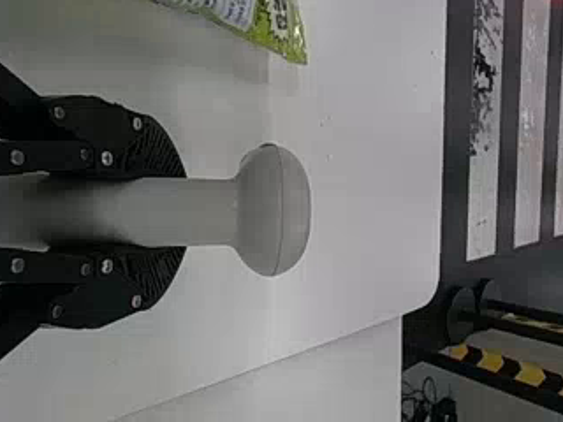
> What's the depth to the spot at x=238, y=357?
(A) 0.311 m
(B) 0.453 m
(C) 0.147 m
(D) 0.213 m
A
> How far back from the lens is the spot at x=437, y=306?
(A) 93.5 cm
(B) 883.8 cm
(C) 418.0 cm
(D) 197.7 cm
D
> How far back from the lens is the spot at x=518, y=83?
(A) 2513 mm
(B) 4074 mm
A
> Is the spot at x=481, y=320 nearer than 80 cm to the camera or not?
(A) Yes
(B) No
B
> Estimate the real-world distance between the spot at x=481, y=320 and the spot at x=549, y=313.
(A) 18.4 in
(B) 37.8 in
A
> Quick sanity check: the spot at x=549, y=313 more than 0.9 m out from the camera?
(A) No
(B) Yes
B
